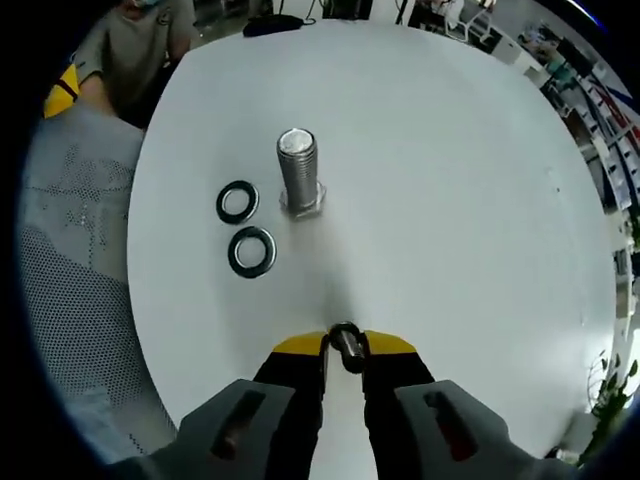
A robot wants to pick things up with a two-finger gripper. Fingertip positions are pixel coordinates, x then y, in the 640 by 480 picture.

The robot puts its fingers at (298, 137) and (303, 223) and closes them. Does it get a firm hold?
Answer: Yes

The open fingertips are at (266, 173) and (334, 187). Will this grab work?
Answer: Yes

